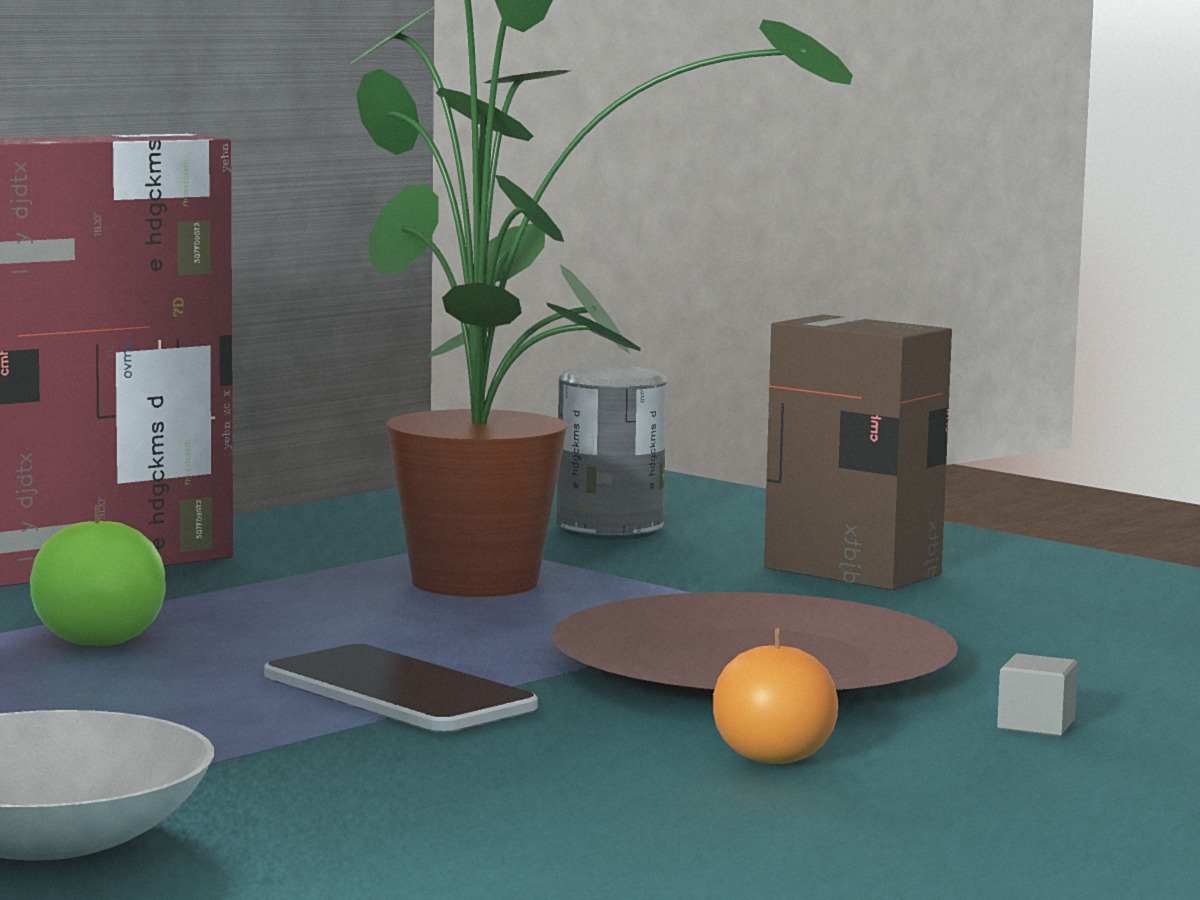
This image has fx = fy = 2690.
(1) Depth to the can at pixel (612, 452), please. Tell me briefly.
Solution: About 1.82 metres from the camera.
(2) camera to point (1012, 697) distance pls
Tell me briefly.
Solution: 1.38 metres from the camera.
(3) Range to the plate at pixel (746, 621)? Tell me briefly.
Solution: Looks like 1.58 metres.
